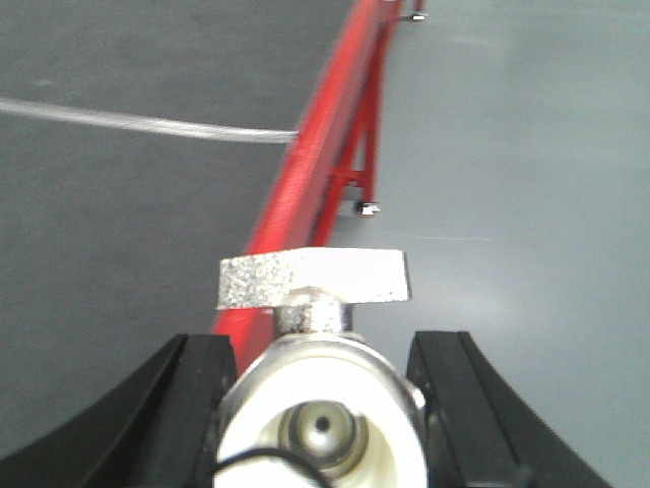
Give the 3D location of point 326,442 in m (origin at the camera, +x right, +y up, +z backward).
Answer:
(0.003, -0.050, -0.114)

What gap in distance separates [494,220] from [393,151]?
0.44m

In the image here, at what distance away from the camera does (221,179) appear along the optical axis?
2.077ft

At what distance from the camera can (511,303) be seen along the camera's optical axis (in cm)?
137.3

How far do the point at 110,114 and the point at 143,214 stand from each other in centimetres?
27.3

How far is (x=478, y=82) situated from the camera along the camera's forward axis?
2.08m

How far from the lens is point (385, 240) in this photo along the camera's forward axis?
156.8 cm

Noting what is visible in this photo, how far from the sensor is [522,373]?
4.077 ft

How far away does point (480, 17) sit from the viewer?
2.44m

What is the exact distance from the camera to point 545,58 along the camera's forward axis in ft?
7.11

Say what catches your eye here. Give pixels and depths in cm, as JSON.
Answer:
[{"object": "valve", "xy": [320, 390], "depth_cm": 10.4}]

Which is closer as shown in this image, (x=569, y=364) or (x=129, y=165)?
(x=129, y=165)

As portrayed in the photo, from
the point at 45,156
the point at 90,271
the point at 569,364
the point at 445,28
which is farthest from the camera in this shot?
the point at 445,28

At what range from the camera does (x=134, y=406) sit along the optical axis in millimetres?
91

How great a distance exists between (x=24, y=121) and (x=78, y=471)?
2.422 feet

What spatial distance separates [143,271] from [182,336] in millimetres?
427

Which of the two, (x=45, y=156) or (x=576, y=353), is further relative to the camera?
(x=576, y=353)

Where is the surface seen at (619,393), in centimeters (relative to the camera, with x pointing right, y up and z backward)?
(73.5, -41.5, -121.1)
